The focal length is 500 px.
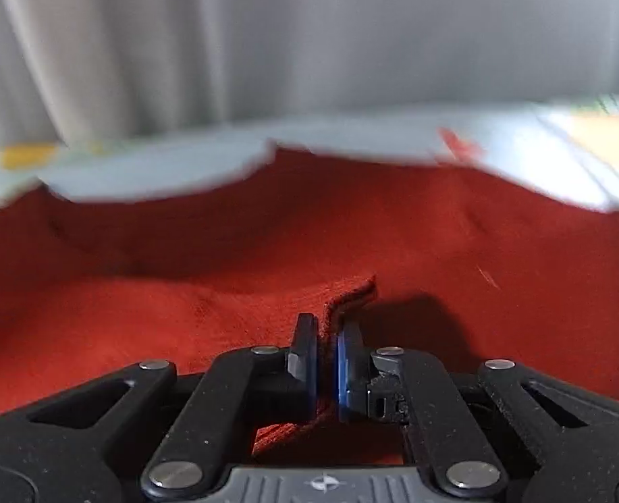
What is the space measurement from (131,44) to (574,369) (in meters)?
0.40

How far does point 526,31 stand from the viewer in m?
0.37

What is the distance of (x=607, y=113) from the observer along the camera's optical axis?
0.988 ft

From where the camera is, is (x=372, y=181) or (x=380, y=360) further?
(x=372, y=181)

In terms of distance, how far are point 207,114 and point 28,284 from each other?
0.24 metres

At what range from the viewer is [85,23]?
35.3 cm

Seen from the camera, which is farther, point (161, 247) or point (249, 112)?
point (249, 112)

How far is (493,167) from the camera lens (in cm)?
30.2

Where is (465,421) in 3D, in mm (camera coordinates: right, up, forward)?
(23, -26, 71)

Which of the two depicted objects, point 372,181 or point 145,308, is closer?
point 145,308

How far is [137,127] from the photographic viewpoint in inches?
17.59

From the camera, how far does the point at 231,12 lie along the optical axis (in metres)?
0.37

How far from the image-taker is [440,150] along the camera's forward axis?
0.32m

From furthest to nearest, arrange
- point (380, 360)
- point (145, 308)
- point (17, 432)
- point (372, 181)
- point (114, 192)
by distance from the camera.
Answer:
point (114, 192) → point (372, 181) → point (145, 308) → point (380, 360) → point (17, 432)

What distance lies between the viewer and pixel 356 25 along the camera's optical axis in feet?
1.25

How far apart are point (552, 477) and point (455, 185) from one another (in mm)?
233

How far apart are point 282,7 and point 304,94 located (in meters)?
0.09

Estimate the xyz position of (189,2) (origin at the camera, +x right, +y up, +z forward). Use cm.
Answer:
(-9.8, 19.7, 36.4)

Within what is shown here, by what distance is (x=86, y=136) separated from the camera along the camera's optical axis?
16.66 inches

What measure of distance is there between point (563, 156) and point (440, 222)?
0.11 m

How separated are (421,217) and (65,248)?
0.728ft

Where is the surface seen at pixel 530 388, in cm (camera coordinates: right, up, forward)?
(3.8, -2.5, 8.1)

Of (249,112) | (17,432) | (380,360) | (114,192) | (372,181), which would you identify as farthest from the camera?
(249,112)
